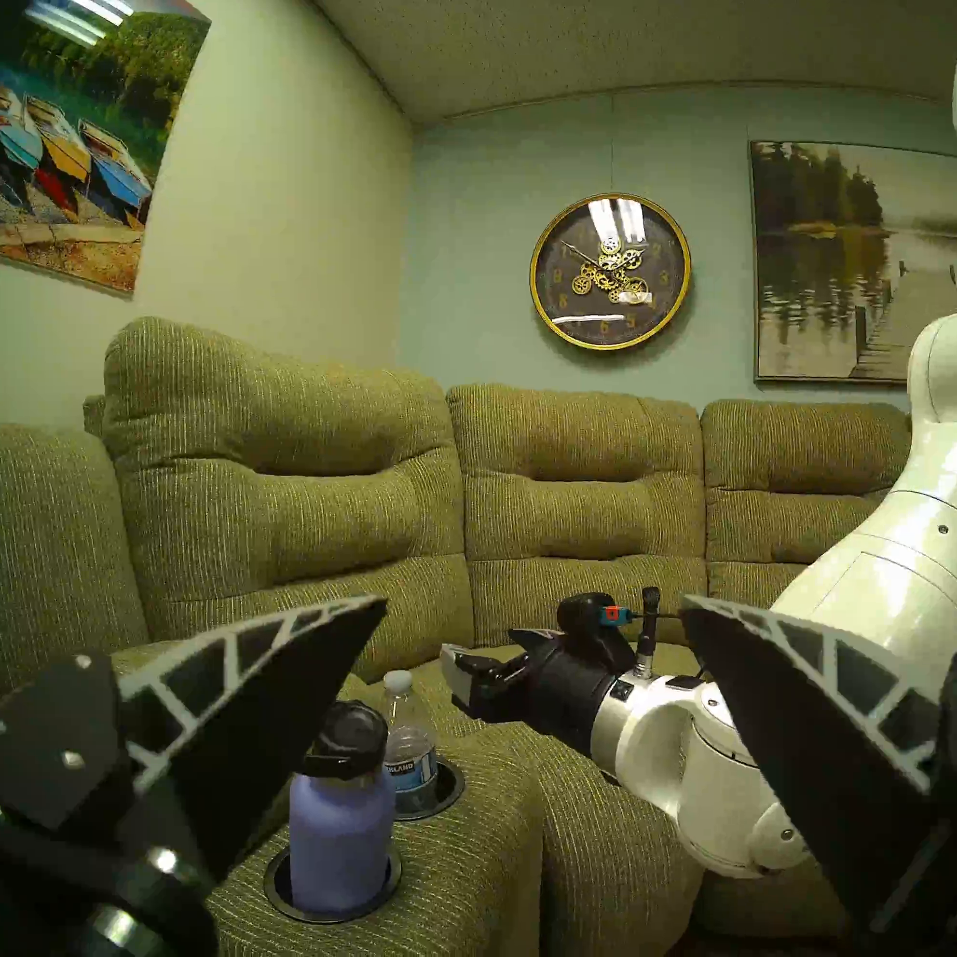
The round clock at (611, 260) width?
(A) 59.2 cm (B) 91.1 cm
A
Which one is closer to the lens, the black loop-handled cap at (349, 749) or the round clock at (611, 260), in this image?
(A) the black loop-handled cap (B) the round clock
A
